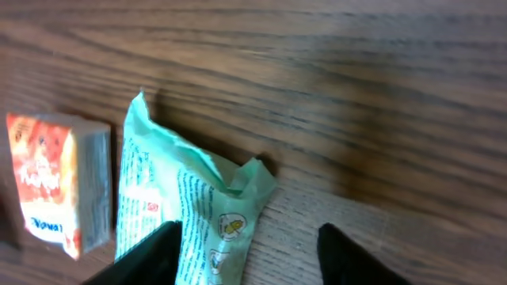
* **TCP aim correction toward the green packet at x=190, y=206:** Left: 2.4 cm / up: 0.6 cm.
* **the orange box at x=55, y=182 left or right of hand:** Left.
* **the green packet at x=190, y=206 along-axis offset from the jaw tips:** 0.9 cm.
